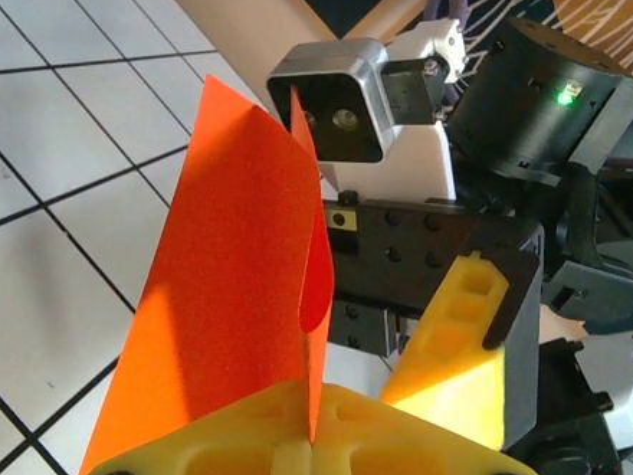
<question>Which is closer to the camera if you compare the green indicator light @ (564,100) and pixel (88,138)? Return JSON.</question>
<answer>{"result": "green indicator light @ (564,100)"}</answer>
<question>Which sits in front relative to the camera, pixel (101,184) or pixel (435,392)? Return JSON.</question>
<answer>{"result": "pixel (435,392)"}</answer>
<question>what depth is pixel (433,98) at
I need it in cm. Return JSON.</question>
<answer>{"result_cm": 19.1}</answer>
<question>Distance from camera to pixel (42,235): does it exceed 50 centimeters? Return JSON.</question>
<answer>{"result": false}</answer>
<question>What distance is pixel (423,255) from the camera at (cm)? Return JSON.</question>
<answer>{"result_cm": 21.9}</answer>
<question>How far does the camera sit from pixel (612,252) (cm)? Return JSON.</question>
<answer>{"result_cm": 27.5}</answer>
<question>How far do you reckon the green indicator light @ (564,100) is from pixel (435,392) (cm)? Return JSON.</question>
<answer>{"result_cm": 14.7}</answer>
